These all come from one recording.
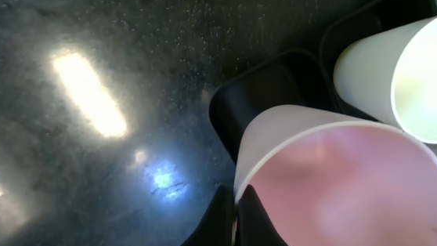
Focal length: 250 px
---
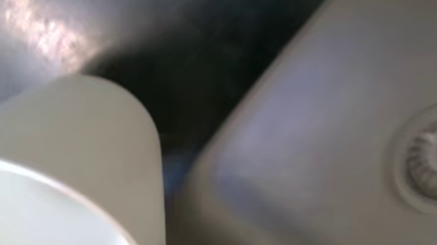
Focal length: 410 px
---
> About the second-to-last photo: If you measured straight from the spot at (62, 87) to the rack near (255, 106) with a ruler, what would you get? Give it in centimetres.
15.6 centimetres
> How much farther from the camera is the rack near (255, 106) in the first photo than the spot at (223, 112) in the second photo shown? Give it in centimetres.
4.7 centimetres
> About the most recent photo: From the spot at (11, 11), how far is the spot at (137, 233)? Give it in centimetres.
12.6 centimetres
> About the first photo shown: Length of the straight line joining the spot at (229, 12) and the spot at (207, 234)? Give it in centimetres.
18.4 centimetres
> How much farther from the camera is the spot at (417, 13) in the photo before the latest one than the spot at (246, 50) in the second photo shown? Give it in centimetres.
5.8 centimetres
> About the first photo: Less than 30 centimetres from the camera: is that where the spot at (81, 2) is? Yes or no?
yes
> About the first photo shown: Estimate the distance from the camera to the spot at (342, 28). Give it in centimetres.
22.1 centimetres
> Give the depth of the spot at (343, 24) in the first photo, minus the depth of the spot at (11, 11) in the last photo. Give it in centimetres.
6.0 centimetres
